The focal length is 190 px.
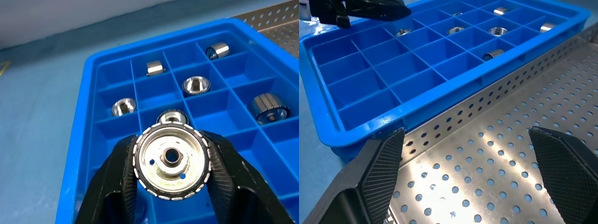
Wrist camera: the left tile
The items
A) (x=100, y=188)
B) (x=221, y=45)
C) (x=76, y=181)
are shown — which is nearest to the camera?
(x=100, y=188)

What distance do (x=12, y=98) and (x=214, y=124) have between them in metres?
0.45

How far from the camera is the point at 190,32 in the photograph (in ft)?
0.83

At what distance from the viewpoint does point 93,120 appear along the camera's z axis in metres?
0.20

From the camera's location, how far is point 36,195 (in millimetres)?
246

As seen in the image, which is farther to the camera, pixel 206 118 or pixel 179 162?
pixel 206 118

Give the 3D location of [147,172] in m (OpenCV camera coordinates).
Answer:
(-0.001, 0.026, 0.082)

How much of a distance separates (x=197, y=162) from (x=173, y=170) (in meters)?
0.01

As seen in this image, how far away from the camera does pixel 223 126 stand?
8.56 inches

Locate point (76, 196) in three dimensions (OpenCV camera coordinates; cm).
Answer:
(-5.2, 5.9, 12.9)

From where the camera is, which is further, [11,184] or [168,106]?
[11,184]

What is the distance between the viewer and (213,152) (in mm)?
79

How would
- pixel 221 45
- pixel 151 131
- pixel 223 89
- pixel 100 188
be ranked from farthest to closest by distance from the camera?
pixel 221 45, pixel 223 89, pixel 151 131, pixel 100 188

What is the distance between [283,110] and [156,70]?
0.15 meters

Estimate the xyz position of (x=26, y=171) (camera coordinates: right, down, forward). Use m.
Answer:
(-0.186, 0.088, 0.276)

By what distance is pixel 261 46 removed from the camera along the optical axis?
209 mm

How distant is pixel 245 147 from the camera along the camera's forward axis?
185 millimetres

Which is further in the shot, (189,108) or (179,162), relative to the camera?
(189,108)

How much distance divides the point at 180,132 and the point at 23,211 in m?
0.26

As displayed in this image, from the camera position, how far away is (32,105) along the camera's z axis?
388 mm

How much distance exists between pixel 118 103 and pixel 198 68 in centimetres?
11.2

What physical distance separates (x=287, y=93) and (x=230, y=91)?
2.11 inches

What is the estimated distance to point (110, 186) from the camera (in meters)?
0.06
